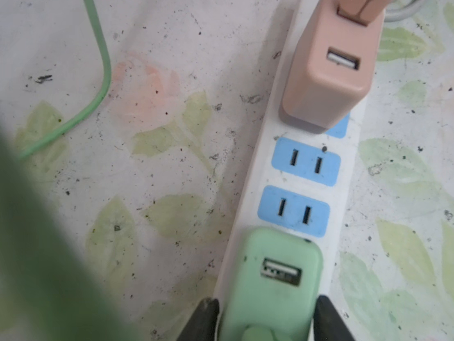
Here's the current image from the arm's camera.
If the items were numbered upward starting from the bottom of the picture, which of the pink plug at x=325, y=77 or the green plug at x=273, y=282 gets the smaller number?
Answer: the green plug
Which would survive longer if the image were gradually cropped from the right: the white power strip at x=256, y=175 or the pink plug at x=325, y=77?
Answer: the white power strip
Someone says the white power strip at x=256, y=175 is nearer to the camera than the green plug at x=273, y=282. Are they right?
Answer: no
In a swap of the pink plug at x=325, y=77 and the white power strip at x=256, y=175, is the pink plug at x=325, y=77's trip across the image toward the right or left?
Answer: left
